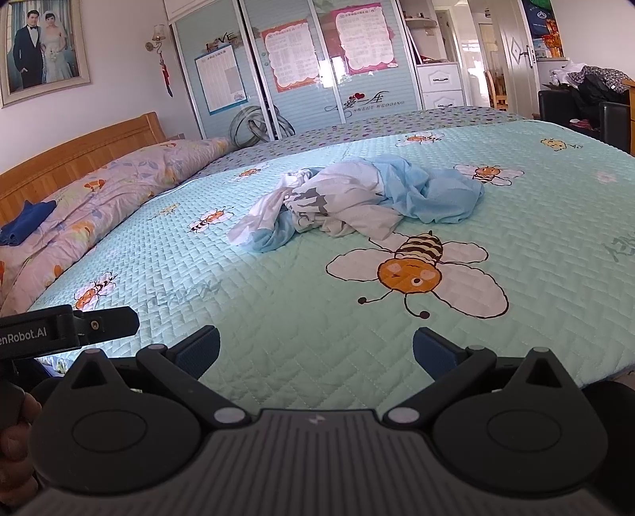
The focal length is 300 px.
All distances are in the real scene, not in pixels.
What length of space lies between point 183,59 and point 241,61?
645 millimetres

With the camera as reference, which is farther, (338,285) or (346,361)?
(338,285)

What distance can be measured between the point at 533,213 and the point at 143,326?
20.84 inches

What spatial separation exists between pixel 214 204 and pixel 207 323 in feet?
1.757

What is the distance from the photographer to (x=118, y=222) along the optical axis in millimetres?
968

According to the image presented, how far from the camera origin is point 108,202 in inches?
37.06

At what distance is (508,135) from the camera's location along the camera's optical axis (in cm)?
68.2

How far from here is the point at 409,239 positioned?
341 mm

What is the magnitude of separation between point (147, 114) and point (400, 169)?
2.149 metres

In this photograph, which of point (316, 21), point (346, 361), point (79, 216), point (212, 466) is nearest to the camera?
point (212, 466)

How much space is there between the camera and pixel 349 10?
1.872 m

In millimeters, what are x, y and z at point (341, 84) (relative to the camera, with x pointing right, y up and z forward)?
(190, 1521, 2274)

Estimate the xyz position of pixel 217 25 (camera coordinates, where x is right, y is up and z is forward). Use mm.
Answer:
(-973, 2220, 2039)

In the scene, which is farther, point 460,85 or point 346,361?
point 460,85

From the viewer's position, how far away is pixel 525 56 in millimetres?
1682

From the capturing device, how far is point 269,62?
7.358 ft

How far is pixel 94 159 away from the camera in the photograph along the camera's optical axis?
1.315 meters

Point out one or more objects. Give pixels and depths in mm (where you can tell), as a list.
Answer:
- blue cloth [24, 226]
- wooden headboard [79, 155]: 1209 mm
